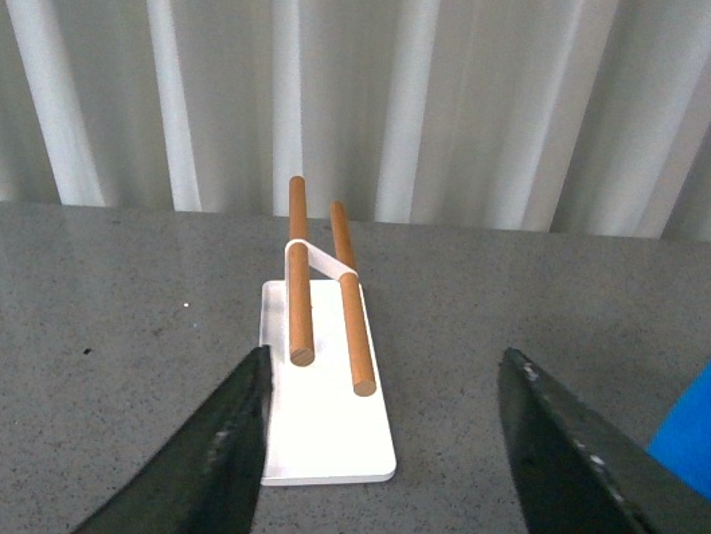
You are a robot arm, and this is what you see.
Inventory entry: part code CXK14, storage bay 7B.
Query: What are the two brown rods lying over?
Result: A flat white tray-like object
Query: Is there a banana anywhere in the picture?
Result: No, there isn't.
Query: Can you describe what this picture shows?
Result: Two brown rods joined by a white band lie over a flat white tray-like object on a dark grey surface, with pale curtains behind, black gripper fingers in front and part of something blue at the right edge.
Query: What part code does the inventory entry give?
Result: The part code is CXK14.
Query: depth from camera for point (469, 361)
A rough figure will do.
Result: That's 51 centimetres.
